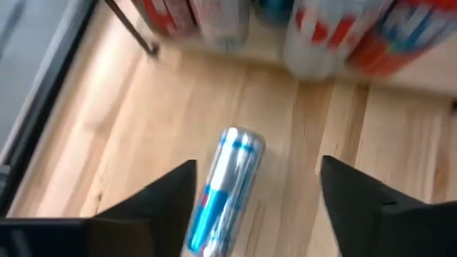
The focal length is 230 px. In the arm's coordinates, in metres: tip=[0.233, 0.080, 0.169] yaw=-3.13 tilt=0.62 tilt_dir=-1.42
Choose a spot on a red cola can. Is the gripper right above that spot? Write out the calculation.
Red cola can: pixel (418, 23)
Going straight down, the gripper lands at: (253, 182)
Gap right in the picture ≈ 0.121 m
Gap up in the picture ≈ 0.107 m
Picture right, in the arm's axes = (cos(yaw), sin(yaw)) = (cos(-3.13), sin(-3.13)) = (-1.000, -0.012)
Picture up, in the arm's axes = (-sin(yaw), cos(yaw)) = (0.012, -1.000)
Move = gap right × picture right + gap up × picture up = 0.121 × (-1.000, -0.012) + 0.107 × (0.012, -1.000) = (-0.120, -0.108) m
Goal = tip + move = (0.233, 0.080) + (-0.120, -0.108) = (0.113, -0.028) m
Length of the move = √((-0.120)² + (-0.108)²) = 0.161 m
Lined up (within 0.02 m)? 0.161 ≥ 0.02, so no
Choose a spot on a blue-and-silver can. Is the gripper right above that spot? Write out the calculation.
Blue-and-silver can: pixel (213, 228)
Going straight down, the gripper lands at: (253, 182)
Gap right in the picture ≈ -0.041 m
Gap up in the picture ≈ -0.045 m
Picture right, in the arm's axes = (cos(yaw), sin(yaw)) = (cos(-3.13), sin(-3.13)) = (-1.000, -0.012)
Picture up, in the arm's axes = (-sin(yaw), cos(yaw)) = (0.012, -1.000)
Move = gap right × picture right + gap up × picture up = -0.041 × (-1.000, -0.012) + (-0.045) × (0.012, -1.000) = (0.040, 0.045) m
Goal = tip + move = (0.233, 0.080) + (0.040, 0.045) = (0.273, 0.125) m
Length of the move = √(0.040² + 0.045²) = 0.060 m
Lined up (within 0.02 m)? 0.060 ≥ 0.02, so no
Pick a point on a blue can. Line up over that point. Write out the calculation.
Blue can: pixel (276, 13)
Going straight down, the gripper lands at: (253, 182)
Gap right in the picture ≈ 0.030 m
Gap up in the picture ≈ 0.179 m
Picture right, in the arm's axes = (cos(yaw), sin(yaw)) = (cos(-3.13), sin(-3.13)) = (-1.000, -0.012)
Picture up, in the arm's axes = (-sin(yaw), cos(yaw)) = (0.012, -1.000)
Move = gap right × picture right + gap up × picture up = 0.030 × (-1.000, -0.012) + 0.179 × (0.012, -1.000) = (-0.028, -0.179) m
Goal = tip + move = (0.233, 0.080) + (-0.028, -0.179) = (0.205, -0.099) m
Length of the move = √((-0.028)² + (-0.179)²) = 0.181 m
Already lined up (within 0.02 m)? 0.181 ≥ 0.02, so no
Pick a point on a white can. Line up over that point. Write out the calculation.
White can: pixel (223, 14)
Going straight down, the gripper lands at: (253, 182)
Gap right in the picture ≈ -0.022 m
Gap up in the picture ≈ 0.144 m
Picture right, in the arm's axes = (cos(yaw), sin(yaw)) = (cos(-3.13), sin(-3.13)) = (-1.000, -0.012)
Picture up, in the arm's axes = (-sin(yaw), cos(yaw)) = (0.012, -1.000)
Move = gap right × picture right + gap up × picture up = -0.022 × (-1.000, -0.012) + 0.144 × (0.012, -1.000) = (0.024, -0.144) m
Goal = tip + move = (0.233, 0.080) + (0.024, -0.144) = (0.257, -0.064) m
Length of the move = √(0.024² + (-0.144)²) = 0.146 m
Already lined up (within 0.02 m)? 0.146 ≥ 0.02, so no
